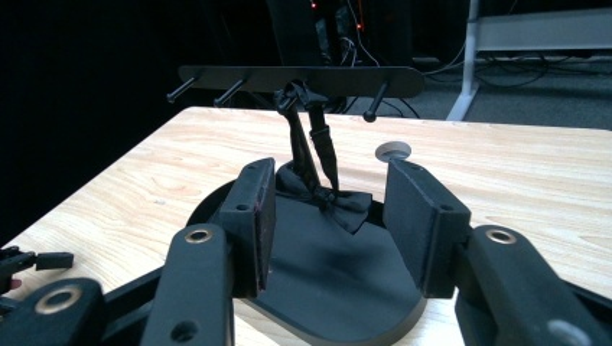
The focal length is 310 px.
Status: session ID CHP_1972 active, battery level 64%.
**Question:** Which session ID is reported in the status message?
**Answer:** CHP_1972

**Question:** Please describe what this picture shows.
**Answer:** A robotic gripper with two dark jaws is positioned over a light wooden table, facing a black rack with pegs, from which a dark bow tie hangs above a black rounded base.

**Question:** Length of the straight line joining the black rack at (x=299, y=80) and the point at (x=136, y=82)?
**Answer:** roughly 129.0 centimetres

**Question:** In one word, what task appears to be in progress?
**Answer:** Hanging

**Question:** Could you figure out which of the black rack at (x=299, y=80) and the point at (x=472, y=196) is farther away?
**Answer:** the point at (x=472, y=196)

